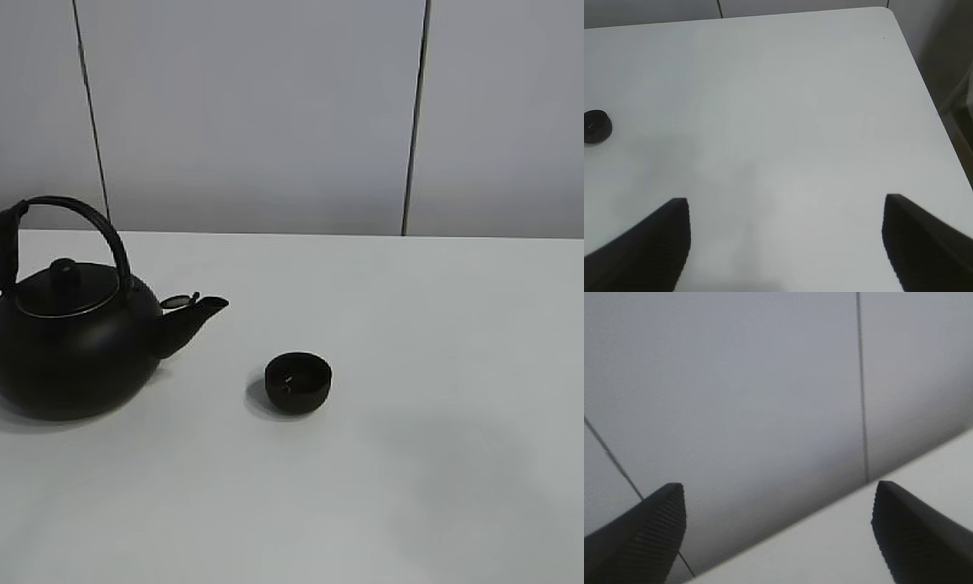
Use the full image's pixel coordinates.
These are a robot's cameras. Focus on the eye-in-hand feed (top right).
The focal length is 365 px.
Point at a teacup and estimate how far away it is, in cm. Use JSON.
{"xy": [596, 126], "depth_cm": 46.0}
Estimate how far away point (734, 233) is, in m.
0.389
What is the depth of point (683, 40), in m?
0.588
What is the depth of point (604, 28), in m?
0.619
